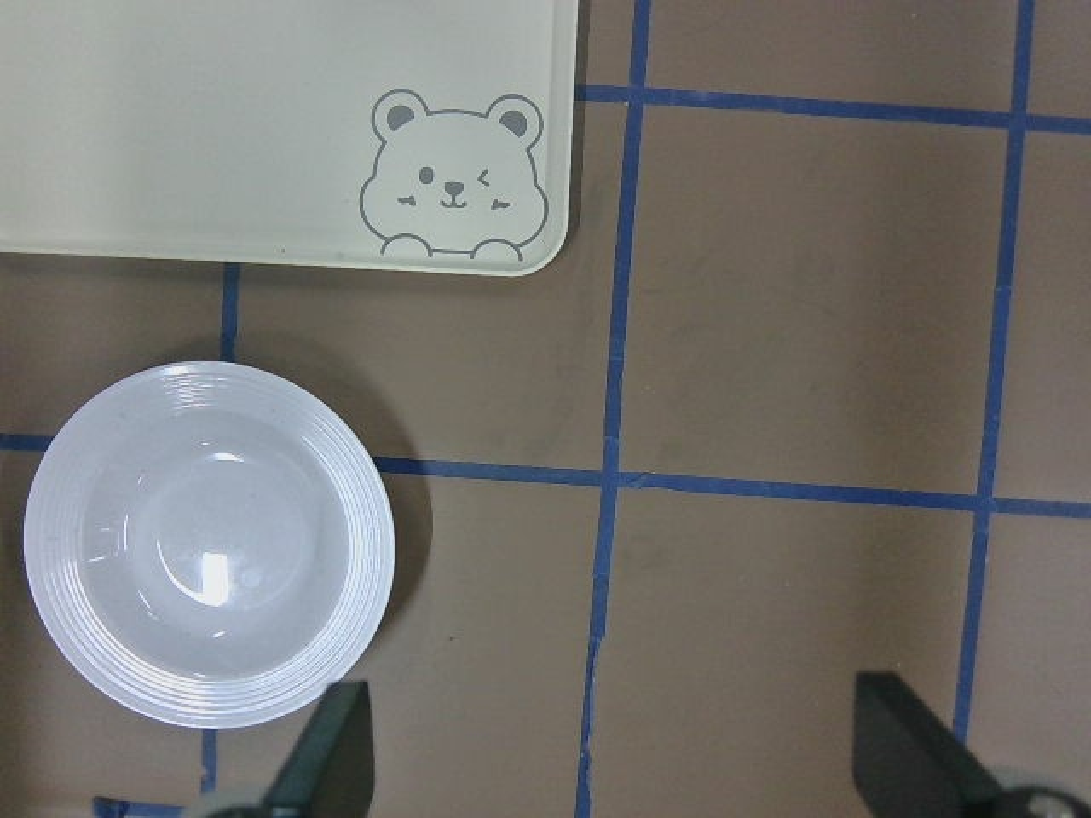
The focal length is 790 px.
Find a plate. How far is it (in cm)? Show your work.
Location: (210, 529)
Edges: (24, 544), (392, 544)
Span in the image = 392 − 24 = 368 px
True span ≈ 22.1 cm
Distance = focal length × true span ÷ span in the image = 790 × 22.1 ÷ 368 = 47.4 cm
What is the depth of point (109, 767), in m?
0.52
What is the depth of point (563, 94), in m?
0.48
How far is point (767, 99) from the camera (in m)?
0.49
